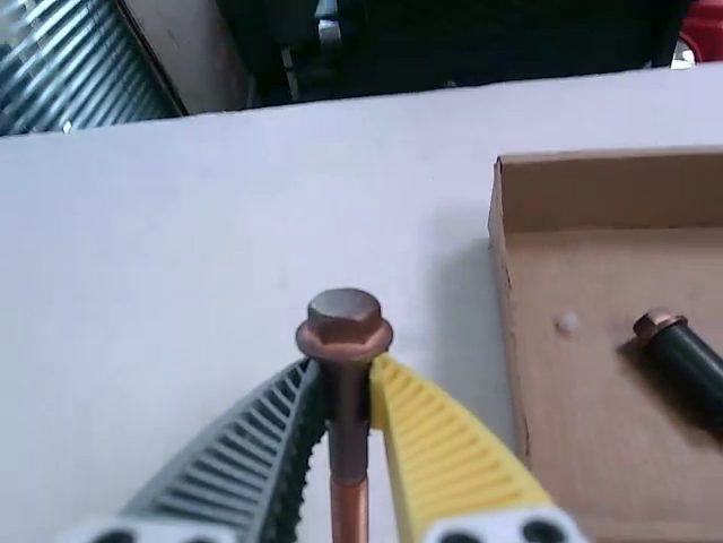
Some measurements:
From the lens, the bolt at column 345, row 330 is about 11.9 cm away.
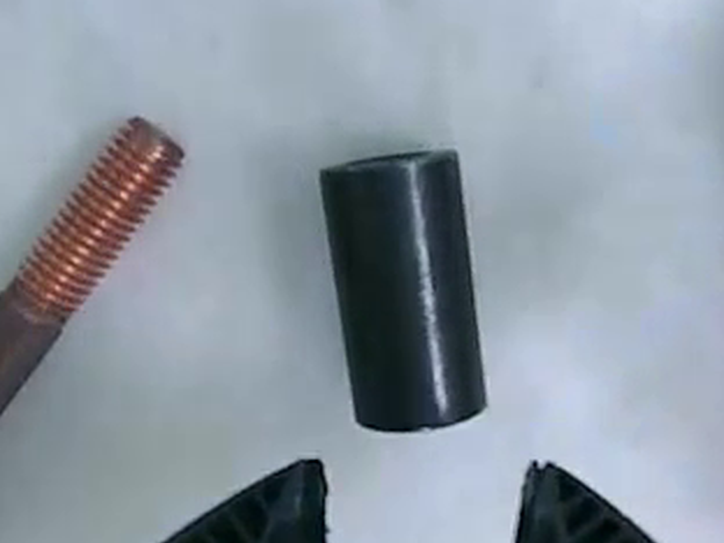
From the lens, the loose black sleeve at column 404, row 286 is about 14.3 cm away.
